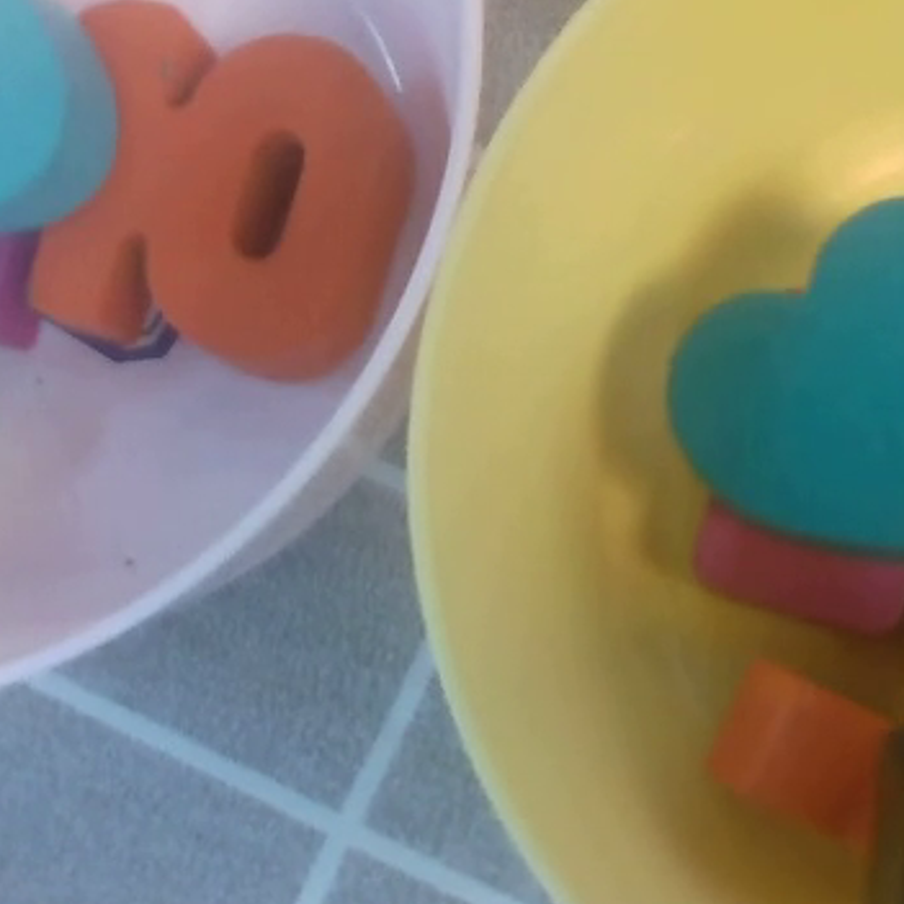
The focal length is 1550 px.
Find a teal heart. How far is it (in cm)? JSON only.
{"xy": [853, 413], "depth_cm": 15.1}
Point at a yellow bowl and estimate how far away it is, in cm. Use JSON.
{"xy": [784, 68], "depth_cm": 15.7}
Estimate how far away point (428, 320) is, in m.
0.14
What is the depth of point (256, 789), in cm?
18.1
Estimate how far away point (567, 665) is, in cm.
15.4
